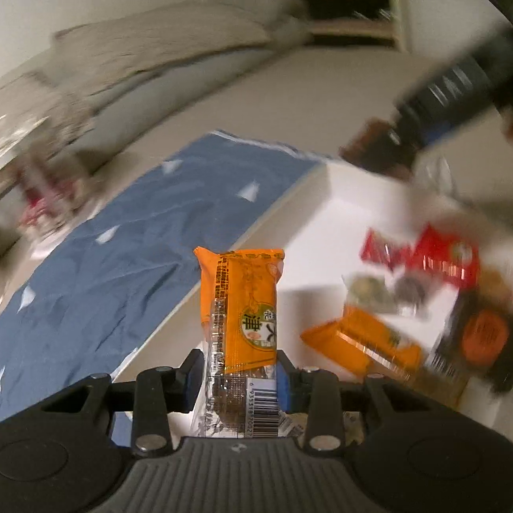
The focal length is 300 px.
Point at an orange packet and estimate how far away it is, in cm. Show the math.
Pixel: (242, 278)
Edges: (235, 372), (239, 250)
Apparent size = sqrt((239 - 235)^2 + (372 - 250)^2) = 122 px
Real size: about 6.1 cm
Depth = focal length * real size / apparent size = 300 * 6.1 / 122 = 15.0 cm
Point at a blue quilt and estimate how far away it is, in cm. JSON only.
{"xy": [95, 300], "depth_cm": 33.4}
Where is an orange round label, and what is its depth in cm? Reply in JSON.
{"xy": [485, 335], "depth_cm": 16.7}
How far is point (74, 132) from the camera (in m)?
0.593
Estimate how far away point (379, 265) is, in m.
0.265
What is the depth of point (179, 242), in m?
0.359
